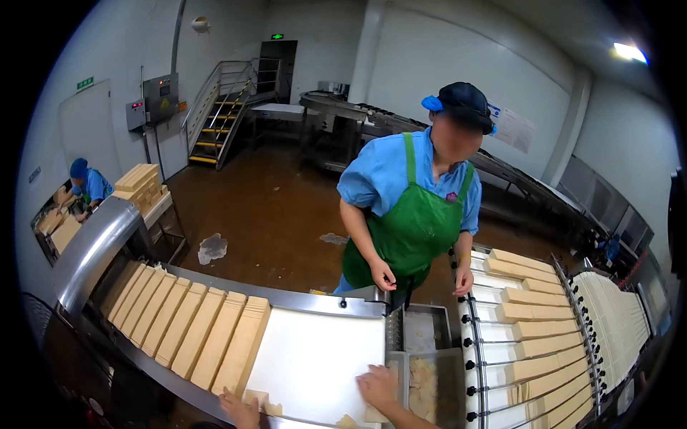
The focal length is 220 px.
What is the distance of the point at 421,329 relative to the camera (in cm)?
169.2

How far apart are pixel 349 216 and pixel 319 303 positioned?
1.095 ft

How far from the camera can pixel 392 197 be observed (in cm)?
65.5

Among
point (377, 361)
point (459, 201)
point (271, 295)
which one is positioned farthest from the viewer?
point (271, 295)

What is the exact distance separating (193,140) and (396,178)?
4.138 metres

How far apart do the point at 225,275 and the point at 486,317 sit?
2.066m

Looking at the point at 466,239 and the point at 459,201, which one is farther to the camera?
the point at 466,239

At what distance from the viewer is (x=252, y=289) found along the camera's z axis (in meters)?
0.776

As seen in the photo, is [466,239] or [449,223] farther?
[466,239]

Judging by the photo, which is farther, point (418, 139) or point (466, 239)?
point (466, 239)

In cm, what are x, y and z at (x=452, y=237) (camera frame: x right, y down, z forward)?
(36.1, 4.9, 72.3)

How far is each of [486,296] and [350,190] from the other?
78.0 cm

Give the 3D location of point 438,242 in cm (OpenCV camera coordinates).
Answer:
(30.5, 6.4, 71.6)

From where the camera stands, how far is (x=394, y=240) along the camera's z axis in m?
0.737

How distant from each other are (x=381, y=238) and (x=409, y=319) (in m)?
1.297

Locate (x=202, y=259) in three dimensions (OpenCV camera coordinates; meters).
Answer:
(-1.529, 0.369, 1.866)

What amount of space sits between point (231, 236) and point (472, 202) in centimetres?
245.0

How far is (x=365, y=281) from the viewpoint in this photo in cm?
90.3

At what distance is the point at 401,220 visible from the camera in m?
0.688

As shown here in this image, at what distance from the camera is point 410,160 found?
64.5 centimetres

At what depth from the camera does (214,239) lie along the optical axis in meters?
1.998

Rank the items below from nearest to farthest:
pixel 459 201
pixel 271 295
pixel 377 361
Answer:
pixel 377 361
pixel 459 201
pixel 271 295

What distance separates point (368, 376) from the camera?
0.494 meters
